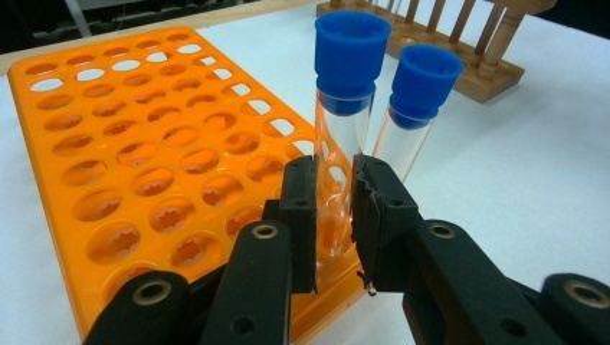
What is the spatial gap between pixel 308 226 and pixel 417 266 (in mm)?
26

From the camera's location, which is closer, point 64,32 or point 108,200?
point 108,200

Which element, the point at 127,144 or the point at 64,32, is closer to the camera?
the point at 127,144

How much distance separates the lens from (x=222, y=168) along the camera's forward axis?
14.5cm

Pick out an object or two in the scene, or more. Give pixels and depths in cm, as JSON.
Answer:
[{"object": "orange rack", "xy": [143, 157], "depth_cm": 15.0}]

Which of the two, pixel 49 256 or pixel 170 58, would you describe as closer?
pixel 49 256

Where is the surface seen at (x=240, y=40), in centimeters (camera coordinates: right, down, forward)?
(-7.1, -14.8, 34.7)

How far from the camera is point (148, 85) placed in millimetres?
190

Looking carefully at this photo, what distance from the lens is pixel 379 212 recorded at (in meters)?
0.074

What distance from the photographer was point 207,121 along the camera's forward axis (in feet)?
0.564

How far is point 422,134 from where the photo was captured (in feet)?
0.312

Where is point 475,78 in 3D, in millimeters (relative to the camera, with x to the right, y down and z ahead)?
(156, -87, 284)

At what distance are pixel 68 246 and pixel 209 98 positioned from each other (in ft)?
0.349

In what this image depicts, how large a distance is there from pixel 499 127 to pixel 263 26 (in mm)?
279

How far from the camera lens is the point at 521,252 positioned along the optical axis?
0.583 feet

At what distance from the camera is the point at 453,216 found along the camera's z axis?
0.193m

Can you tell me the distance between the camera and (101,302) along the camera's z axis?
0.331 ft

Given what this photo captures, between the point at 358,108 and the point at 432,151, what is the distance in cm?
18.9
